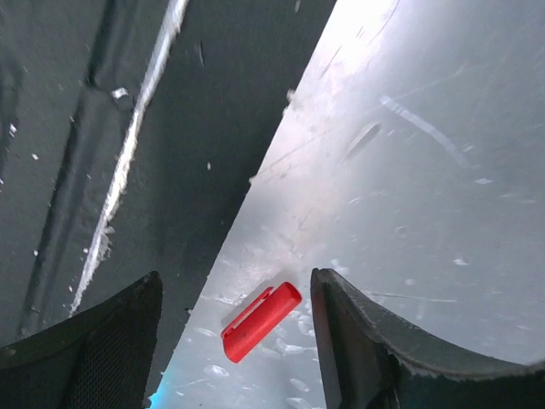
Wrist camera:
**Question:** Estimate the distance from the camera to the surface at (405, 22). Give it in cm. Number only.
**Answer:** 13.2

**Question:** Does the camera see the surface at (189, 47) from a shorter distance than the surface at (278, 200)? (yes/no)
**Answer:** yes

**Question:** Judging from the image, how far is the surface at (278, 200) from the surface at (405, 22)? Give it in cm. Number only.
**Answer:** 7.6

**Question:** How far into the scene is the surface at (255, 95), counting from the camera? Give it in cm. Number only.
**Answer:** 13.7

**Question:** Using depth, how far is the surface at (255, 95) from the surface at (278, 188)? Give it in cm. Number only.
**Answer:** 3.5

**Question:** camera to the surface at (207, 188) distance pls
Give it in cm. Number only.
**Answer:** 14.8

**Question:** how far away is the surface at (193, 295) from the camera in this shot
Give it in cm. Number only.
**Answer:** 16.5

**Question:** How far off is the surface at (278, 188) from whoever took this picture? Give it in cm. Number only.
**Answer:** 15.1

